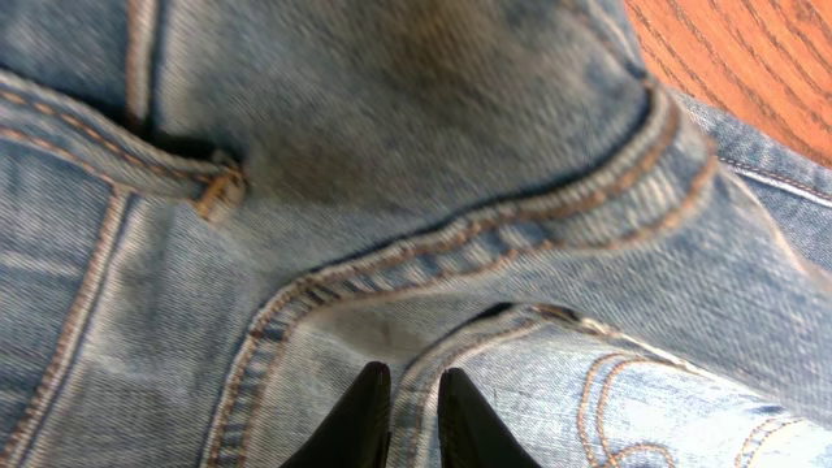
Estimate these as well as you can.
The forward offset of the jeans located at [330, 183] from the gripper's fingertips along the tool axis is 4.4 cm.
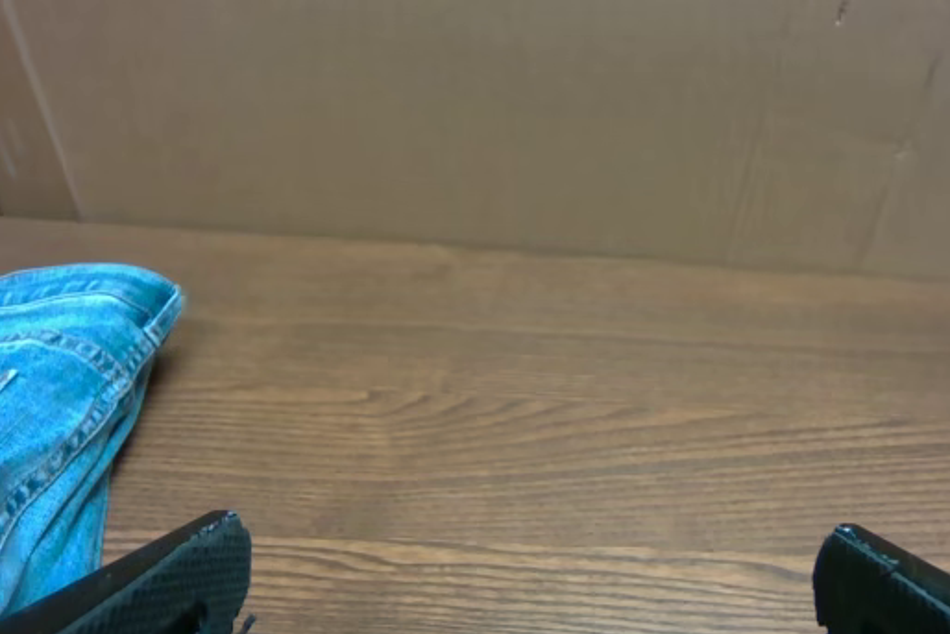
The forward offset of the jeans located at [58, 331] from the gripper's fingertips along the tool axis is 20.7 cm.
